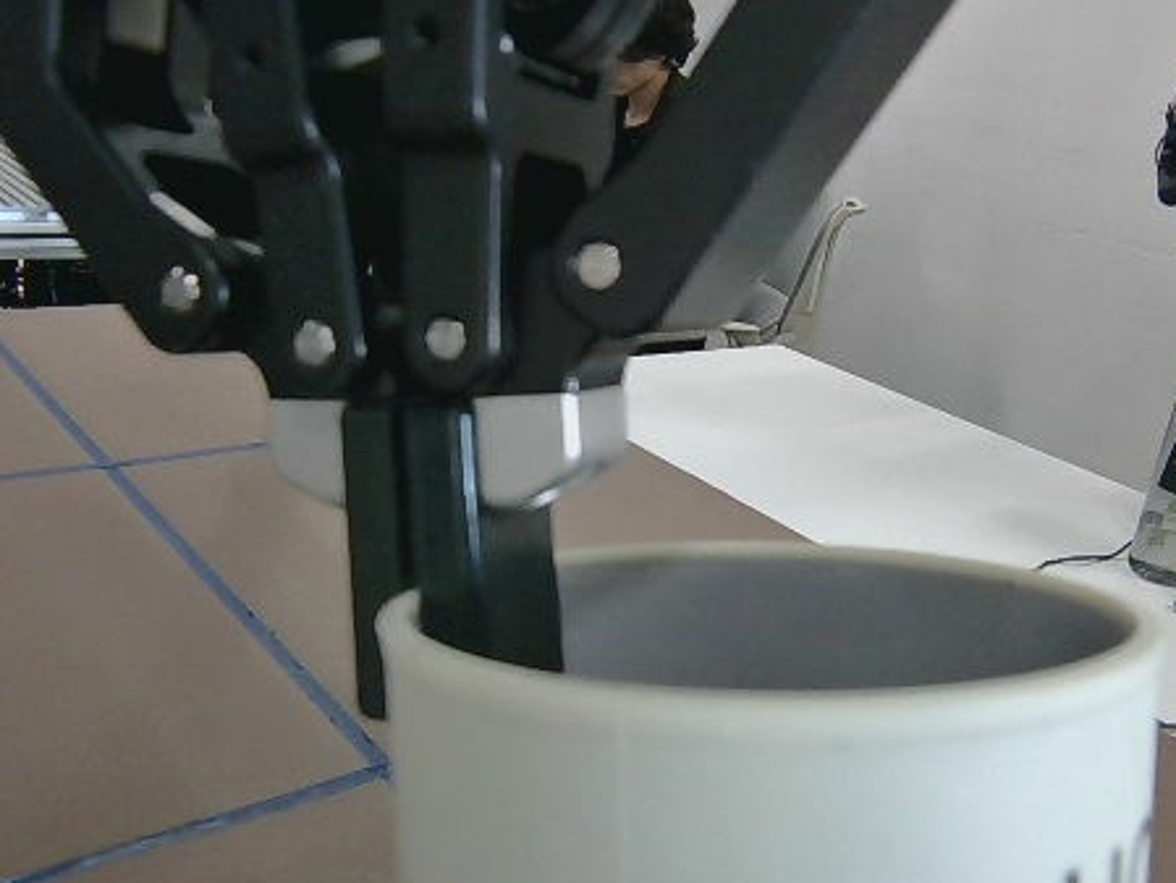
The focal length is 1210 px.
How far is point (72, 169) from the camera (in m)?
0.169
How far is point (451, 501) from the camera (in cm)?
16.2
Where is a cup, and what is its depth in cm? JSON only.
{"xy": [808, 842], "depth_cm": 12.0}
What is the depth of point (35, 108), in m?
0.169
